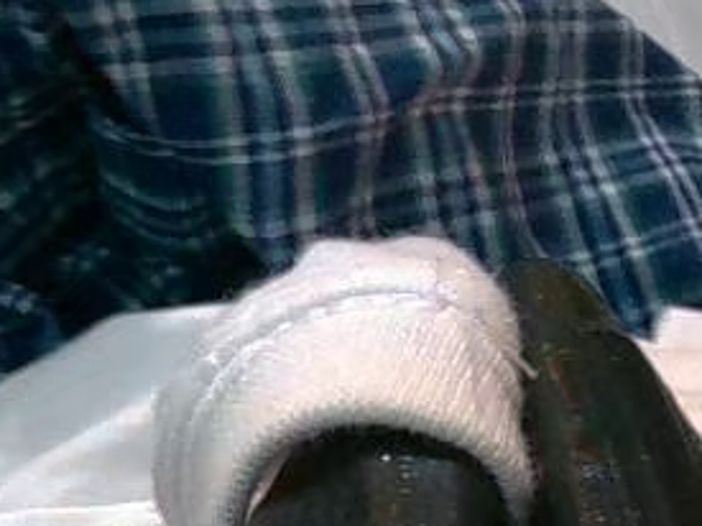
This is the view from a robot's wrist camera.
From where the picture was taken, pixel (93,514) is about 5 inches away.
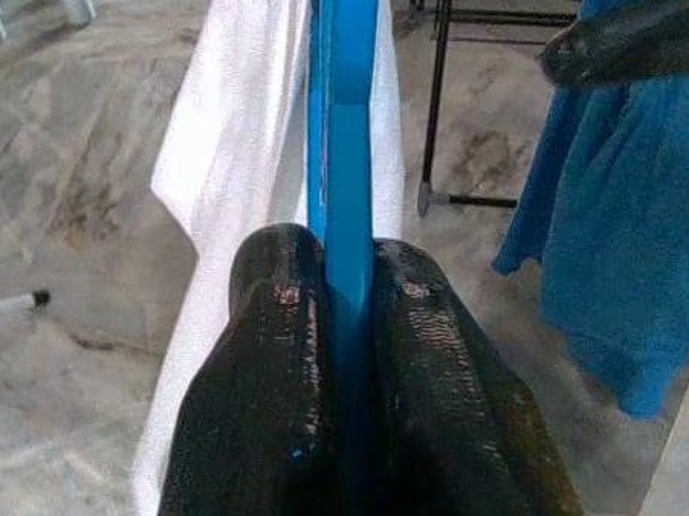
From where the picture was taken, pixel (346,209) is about 3 inches away.
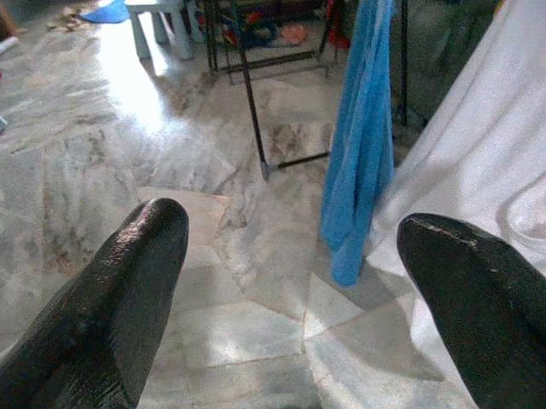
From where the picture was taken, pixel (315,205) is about 44 inches away.
